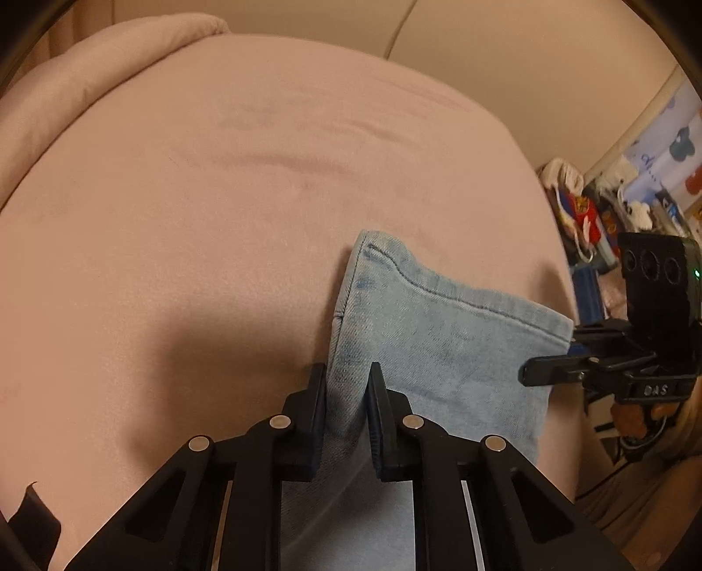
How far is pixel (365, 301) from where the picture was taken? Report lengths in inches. 5.2 in
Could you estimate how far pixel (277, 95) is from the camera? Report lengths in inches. 8.9 in
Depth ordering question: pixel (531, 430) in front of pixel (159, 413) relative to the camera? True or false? false
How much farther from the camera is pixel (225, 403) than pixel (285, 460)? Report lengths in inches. 2.1 in
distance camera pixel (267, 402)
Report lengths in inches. 5.0 in
